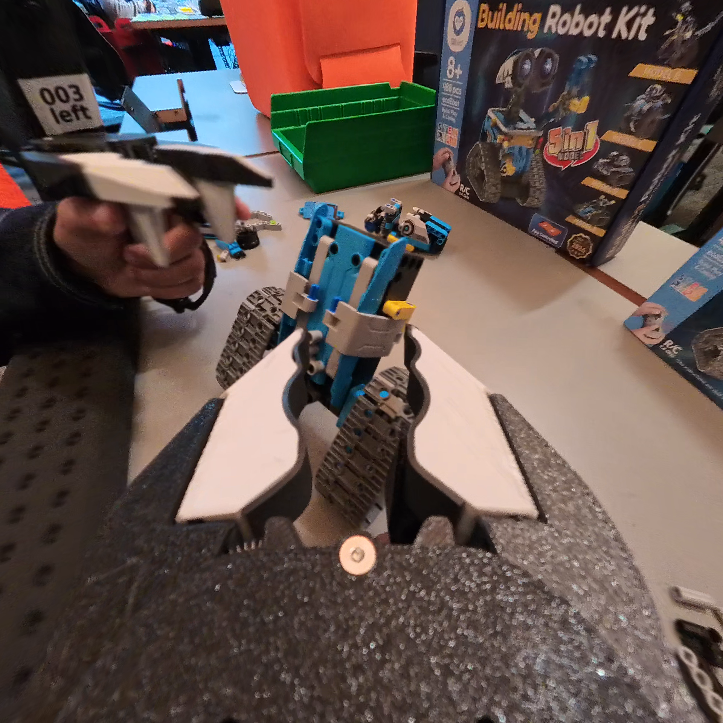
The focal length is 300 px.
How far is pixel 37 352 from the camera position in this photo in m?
0.27

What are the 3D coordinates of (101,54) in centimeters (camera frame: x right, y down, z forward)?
(-176.3, -207.9, 205.4)

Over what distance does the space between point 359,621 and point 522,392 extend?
10.12 inches

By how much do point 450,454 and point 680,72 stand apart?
0.38m

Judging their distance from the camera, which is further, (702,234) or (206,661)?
(702,234)

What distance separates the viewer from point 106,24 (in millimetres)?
2138

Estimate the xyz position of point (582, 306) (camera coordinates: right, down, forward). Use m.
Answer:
(0.240, -0.060, 0.330)

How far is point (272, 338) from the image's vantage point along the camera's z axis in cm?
20.4

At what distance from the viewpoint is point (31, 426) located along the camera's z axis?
8.71 inches

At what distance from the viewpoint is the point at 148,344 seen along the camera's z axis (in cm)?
29.9

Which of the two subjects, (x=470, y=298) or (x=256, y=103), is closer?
(x=470, y=298)

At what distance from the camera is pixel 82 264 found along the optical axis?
25.4 cm

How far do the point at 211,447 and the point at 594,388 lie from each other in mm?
302

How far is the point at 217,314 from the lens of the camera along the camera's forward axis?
326 mm

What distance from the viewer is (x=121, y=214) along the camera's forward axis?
0.617 ft

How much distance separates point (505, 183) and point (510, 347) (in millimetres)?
272

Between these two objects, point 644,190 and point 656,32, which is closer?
point 656,32
